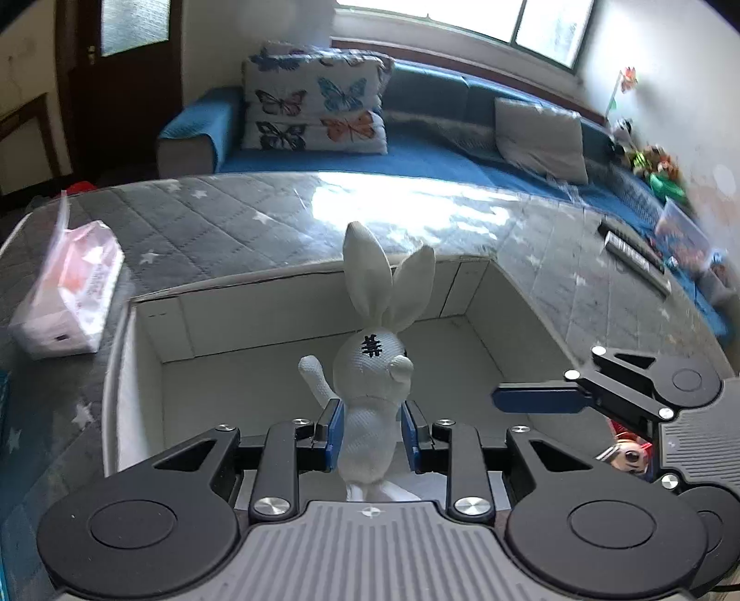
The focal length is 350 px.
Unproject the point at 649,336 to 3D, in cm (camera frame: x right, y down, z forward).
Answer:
(37.4, 1.7, 35.2)

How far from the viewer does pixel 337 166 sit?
118.2 centimetres

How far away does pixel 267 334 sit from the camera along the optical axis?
0.807 ft

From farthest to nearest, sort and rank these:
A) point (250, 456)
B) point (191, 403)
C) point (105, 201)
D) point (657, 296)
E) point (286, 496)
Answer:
point (657, 296)
point (105, 201)
point (191, 403)
point (250, 456)
point (286, 496)

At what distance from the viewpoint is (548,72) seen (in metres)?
1.879

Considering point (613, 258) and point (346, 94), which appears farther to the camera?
point (346, 94)

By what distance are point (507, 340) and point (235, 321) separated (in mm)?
212

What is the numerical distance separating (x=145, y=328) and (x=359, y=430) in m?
0.155

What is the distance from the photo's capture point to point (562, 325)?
1.091 ft

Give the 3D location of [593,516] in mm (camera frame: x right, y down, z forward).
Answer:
(44, 38, 50)

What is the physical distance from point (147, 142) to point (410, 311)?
2139 mm

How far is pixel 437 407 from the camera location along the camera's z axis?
24.8 centimetres

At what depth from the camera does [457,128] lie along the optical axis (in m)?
1.565

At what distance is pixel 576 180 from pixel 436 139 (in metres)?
0.852

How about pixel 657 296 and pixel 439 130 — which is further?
pixel 439 130

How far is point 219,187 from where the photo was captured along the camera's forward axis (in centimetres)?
40.4

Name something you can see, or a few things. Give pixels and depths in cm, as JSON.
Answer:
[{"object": "toy rabbit", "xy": [370, 398], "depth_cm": 19.8}, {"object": "white box", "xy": [139, 370], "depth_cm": 17.2}]

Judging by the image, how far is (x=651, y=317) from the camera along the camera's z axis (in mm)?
383
